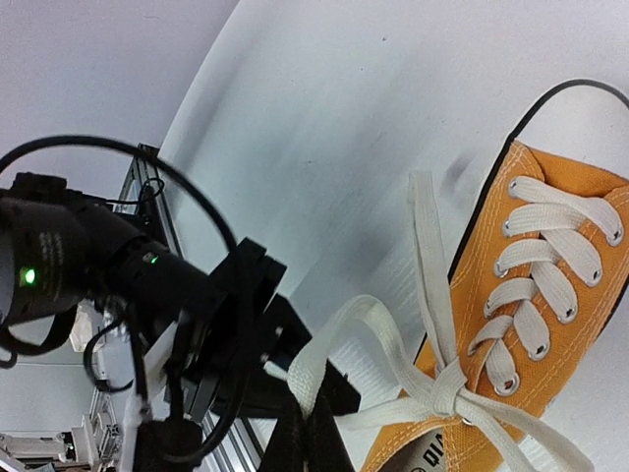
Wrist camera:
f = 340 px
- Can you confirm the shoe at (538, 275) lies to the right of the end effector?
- yes
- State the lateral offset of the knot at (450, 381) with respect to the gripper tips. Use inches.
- right 1.8 inches
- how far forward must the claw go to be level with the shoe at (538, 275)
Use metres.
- about 0.024 metres
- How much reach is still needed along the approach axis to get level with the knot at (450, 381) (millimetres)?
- about 6 millimetres
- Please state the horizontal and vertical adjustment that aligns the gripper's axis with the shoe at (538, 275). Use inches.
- right 3.2 inches / up 1.2 inches
